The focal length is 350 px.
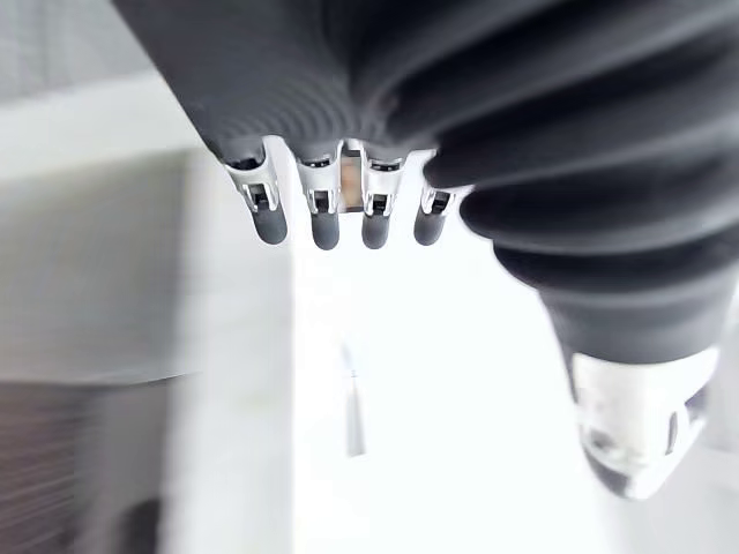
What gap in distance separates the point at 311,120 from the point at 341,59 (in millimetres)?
16

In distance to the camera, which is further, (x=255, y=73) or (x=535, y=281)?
(x=535, y=281)

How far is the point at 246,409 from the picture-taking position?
15.6 centimetres

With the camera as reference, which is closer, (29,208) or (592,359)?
(592,359)

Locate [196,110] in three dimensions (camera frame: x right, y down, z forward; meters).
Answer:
(-0.042, -0.040, 0.080)

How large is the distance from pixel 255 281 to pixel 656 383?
16.5 centimetres

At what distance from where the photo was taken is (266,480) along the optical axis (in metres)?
0.15

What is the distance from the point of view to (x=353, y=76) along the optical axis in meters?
0.07

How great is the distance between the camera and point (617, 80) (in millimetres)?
53

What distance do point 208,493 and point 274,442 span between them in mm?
33

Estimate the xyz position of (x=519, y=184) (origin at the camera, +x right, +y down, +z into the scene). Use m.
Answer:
(0.027, -0.020, 0.068)

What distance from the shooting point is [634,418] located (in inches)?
4.26

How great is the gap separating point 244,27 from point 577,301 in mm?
98

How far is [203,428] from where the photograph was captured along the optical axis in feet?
0.46

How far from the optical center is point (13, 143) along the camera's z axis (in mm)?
174

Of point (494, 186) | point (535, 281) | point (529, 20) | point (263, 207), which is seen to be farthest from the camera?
point (263, 207)

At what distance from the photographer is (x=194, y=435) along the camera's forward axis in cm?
13.8

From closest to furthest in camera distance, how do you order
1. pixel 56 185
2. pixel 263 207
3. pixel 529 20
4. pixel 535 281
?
pixel 529 20 → pixel 535 281 → pixel 263 207 → pixel 56 185

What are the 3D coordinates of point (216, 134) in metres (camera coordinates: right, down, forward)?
(-0.040, -0.037, 0.086)

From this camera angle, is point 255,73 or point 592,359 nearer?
point 255,73

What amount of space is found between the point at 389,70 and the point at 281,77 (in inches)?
0.96

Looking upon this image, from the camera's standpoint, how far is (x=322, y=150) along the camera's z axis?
0.283 feet

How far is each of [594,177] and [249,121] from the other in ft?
0.24
